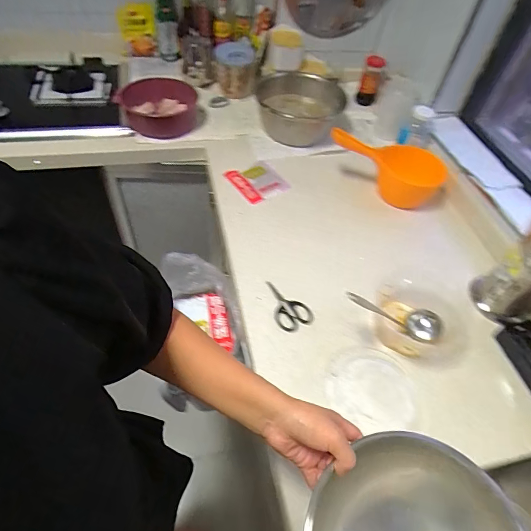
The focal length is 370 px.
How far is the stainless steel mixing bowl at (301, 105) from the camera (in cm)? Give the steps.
Opposite edges: (257, 101), (347, 101)
Real span ~ 25.7 cm
Apparent span = 347 - 257 = 90 px
Depth = focal length * real span / apparent span = 370 * 25.7 / 90 = 105.7 cm
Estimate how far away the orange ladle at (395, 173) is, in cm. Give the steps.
Opposite edges: (334, 141), (447, 169)
Real span ~ 28.6 cm
Apparent span = sqrt((447 - 334)**2 + (169 - 141)**2) = 116 px
Depth = focal length * real span / apparent span = 370 * 28.6 / 116 = 91.2 cm
